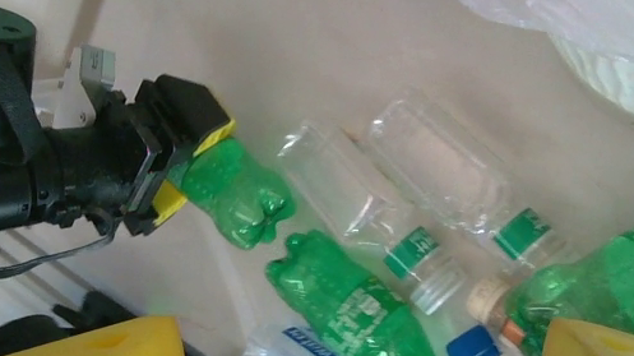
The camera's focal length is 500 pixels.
Operator: Regarding the picture, is the blue cap @ (473, 351) down or up from the green bottle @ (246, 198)?
Robot: Down.
Operator: Is the hand placed to the left of the green bottle?
Robot: No.
Operator: To keep away from the blue cap @ (473, 351), should the gripper head left or head right?
Robot: Left.
Operator: Would a 300 mm advance along the gripper axis leave the fingertips short of the level of the blue cap @ (473, 351)?
Robot: No.
Operator: Assess: does a 500 mm forward motion of the gripper leave the fingertips short of the green bottle?
Robot: No.
